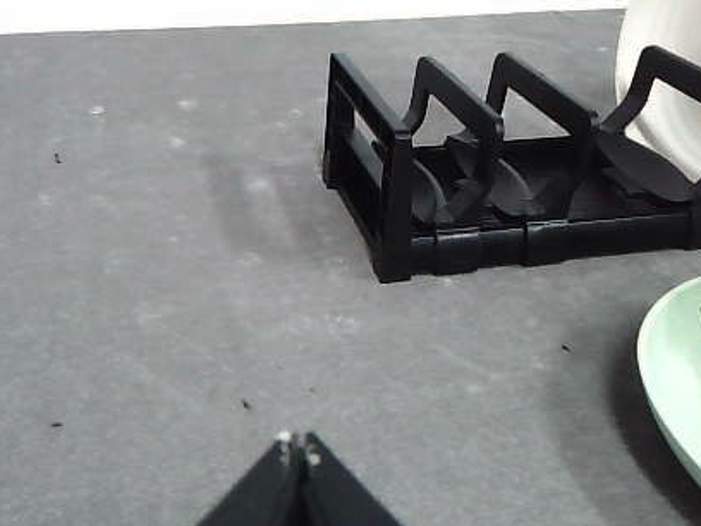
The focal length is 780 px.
**Question:** The spot at pixel column 535, row 238 and the spot at pixel column 239, row 464: which is further from the camera?
A: the spot at pixel column 239, row 464 B: the spot at pixel column 535, row 238
**Answer:** B

**Question:** Estimate the camera's range to the rack @ column 492, row 198.
A: 8.9 in B: 16.8 in C: 31.9 in
**Answer:** B

**Question:** State how much farther from the camera the spot at pixel column 100, row 277 is than the spot at pixel column 363, row 451.
A: 3.3 in B: 4.7 in
**Answer:** A

